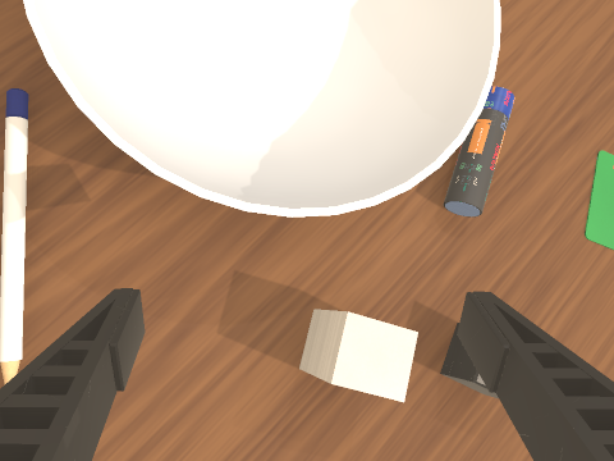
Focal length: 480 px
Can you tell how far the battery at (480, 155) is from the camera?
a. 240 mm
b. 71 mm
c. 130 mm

a. 240 mm

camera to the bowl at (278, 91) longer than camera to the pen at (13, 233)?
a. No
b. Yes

b. Yes

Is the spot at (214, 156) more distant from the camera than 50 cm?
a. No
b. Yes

a. No

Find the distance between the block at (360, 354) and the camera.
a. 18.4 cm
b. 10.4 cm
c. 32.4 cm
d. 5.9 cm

a. 18.4 cm

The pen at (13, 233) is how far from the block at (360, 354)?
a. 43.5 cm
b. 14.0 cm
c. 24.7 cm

b. 14.0 cm

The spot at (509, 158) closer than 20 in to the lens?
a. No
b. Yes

b. Yes

